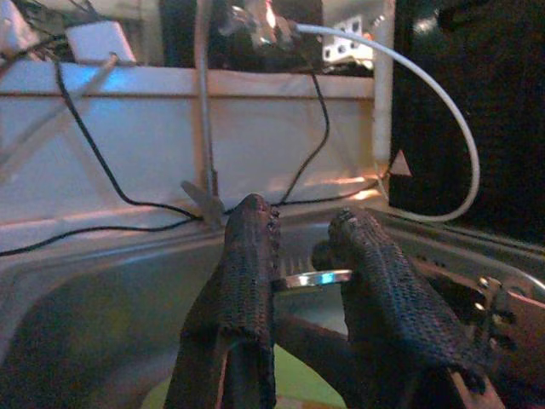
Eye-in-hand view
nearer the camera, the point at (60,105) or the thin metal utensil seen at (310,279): the thin metal utensil seen at (310,279)
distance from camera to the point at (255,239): 81 millimeters
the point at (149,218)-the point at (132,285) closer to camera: the point at (132,285)
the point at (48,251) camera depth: 446 millimeters
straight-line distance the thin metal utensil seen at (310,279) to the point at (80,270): 408 millimeters
